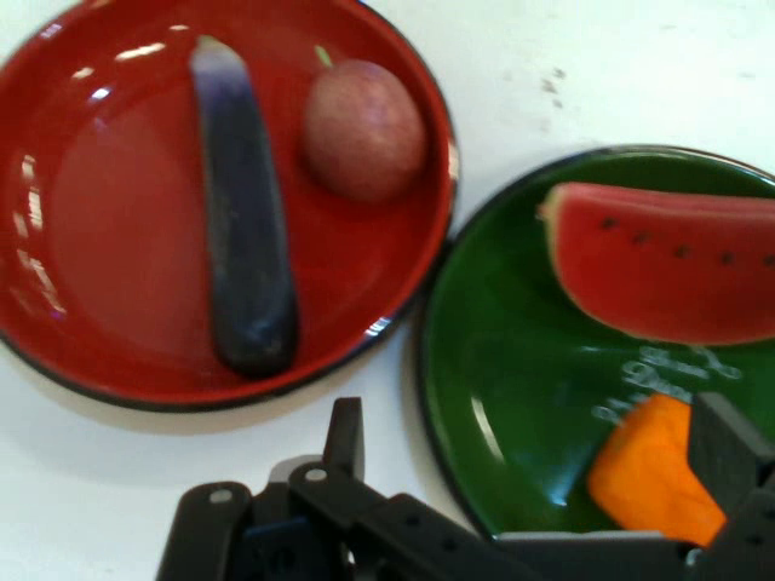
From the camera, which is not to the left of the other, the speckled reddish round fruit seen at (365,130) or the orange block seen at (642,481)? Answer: The orange block
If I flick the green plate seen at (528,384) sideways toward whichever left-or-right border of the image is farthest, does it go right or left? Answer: Left
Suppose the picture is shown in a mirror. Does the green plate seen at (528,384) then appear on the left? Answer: Yes
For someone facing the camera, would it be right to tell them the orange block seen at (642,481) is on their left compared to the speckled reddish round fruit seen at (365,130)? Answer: Yes
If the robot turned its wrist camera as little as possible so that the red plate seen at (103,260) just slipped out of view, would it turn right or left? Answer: Right
